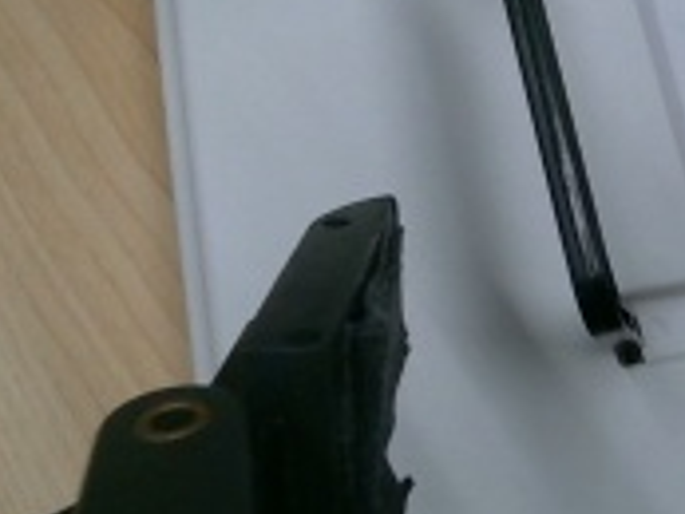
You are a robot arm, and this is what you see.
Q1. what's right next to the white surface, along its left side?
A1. A light wood-grain surface is next to it on the left.

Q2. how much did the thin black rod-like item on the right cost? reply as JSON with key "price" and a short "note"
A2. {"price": null, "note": "can't tell the price from a photo"}

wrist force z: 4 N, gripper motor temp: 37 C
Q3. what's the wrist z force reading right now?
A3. 4 N

Q4. What's the distance from my viewpoint to the spot at (x=326, y=25)? Round it. Say it as you would aloud.
A4. Eight inches

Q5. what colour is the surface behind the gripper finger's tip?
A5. It's a plain white surface.

